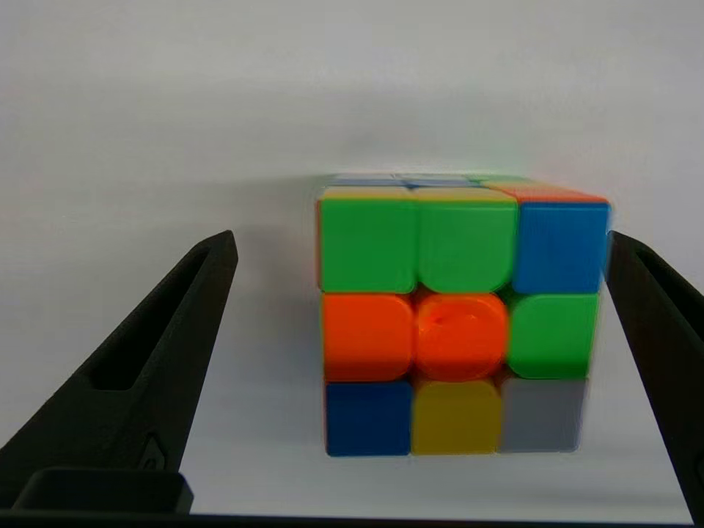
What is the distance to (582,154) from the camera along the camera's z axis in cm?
15.4

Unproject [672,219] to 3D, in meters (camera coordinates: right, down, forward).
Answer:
(0.112, -0.016, 0.160)

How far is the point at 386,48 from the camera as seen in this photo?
0.479 ft

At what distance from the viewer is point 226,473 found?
184 mm

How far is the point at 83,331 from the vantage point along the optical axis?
6.66 inches

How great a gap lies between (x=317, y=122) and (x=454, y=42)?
4.9cm

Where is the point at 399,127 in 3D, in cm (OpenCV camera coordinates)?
(1.5, -4.4, 15.2)

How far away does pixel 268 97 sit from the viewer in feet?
0.498

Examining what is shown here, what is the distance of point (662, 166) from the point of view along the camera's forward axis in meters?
0.156

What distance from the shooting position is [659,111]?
15.2 cm

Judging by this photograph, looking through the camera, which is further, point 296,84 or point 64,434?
point 296,84

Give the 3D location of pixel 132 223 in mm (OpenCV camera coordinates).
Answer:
(-73, -14, 161)

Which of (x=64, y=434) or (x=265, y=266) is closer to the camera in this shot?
(x=64, y=434)

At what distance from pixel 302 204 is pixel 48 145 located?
83 millimetres

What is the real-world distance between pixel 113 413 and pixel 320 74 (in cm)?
11.5

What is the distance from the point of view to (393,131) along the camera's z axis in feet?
0.499

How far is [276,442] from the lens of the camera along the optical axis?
18.0cm

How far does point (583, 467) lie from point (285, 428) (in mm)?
120

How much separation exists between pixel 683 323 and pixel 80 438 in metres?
0.108

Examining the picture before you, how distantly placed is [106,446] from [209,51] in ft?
0.402

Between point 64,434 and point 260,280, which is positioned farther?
point 260,280
